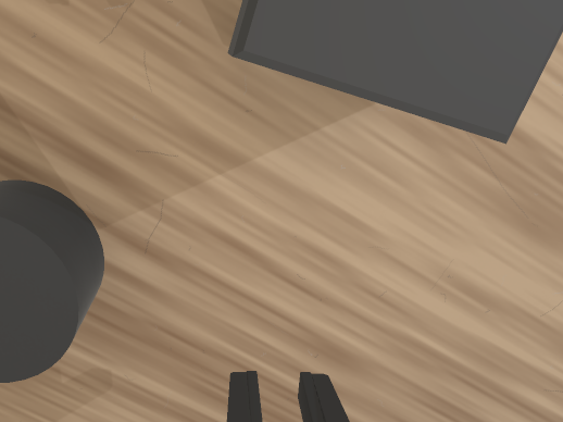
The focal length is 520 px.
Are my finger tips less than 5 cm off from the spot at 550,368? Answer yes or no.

No

